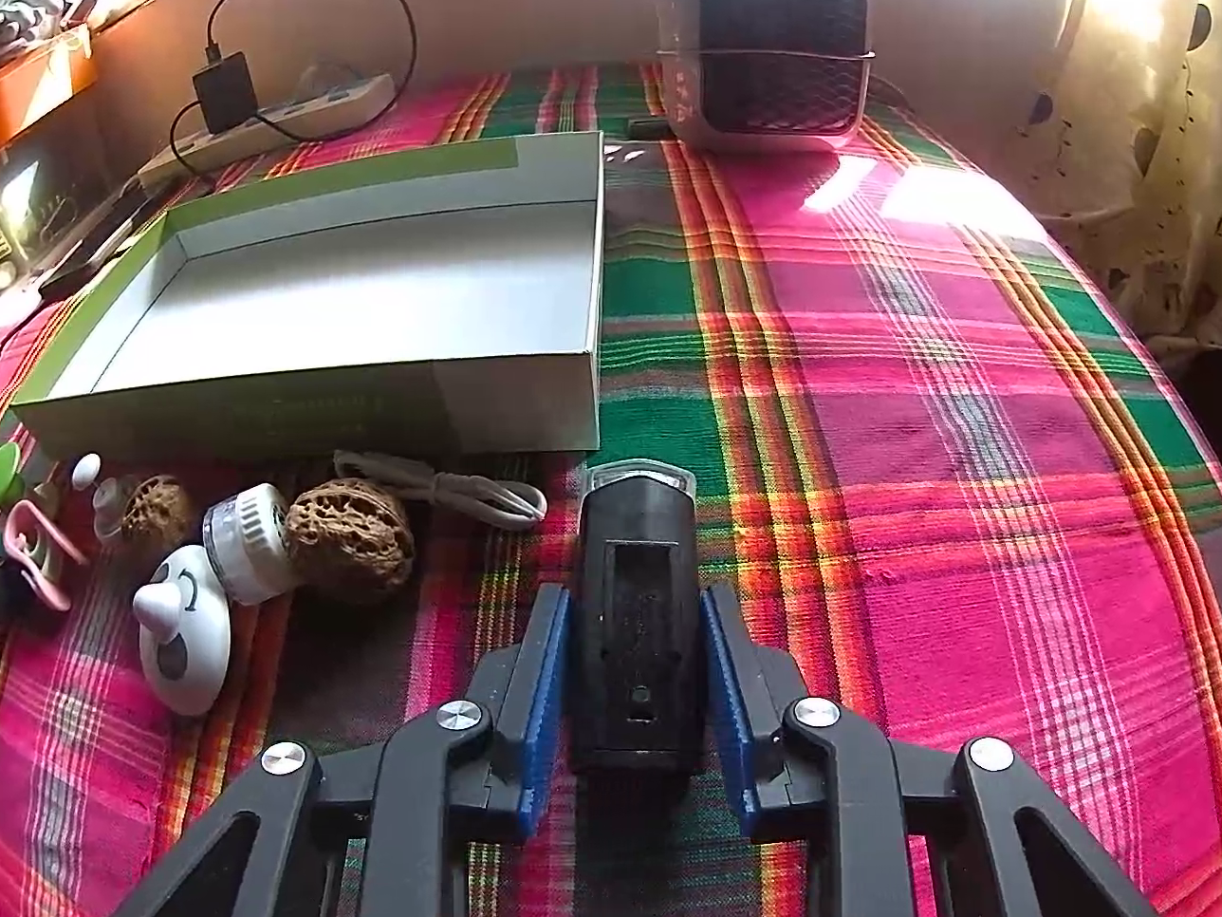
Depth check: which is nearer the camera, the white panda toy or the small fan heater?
white panda toy
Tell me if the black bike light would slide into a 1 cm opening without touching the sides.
nope
